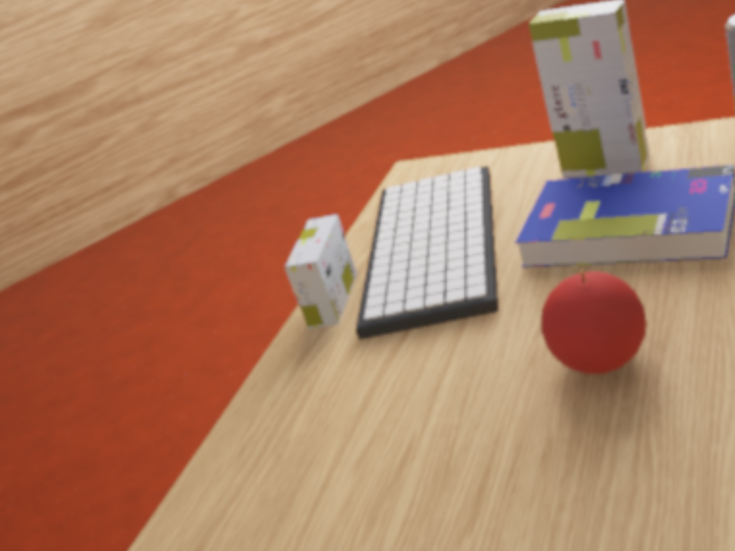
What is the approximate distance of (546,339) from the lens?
69.0cm

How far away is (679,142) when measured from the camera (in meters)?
1.00

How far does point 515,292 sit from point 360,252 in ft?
0.72

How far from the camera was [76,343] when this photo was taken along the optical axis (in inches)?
104.34

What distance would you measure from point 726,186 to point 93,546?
1.47 meters

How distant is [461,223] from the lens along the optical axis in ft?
3.11

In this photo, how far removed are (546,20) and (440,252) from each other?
259 mm

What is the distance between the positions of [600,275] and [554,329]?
0.06 meters

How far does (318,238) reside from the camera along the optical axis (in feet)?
2.91

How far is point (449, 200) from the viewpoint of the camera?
1.00 meters

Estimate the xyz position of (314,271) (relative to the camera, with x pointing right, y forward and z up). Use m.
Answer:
(-0.048, 0.852, 0.004)

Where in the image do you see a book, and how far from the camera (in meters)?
(631, 217), 0.833 meters

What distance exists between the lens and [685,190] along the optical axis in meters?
0.85

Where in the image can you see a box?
(590, 89)

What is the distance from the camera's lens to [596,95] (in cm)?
93.8

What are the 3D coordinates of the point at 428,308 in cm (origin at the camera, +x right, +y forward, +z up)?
(5.5, 82.8, -2.9)
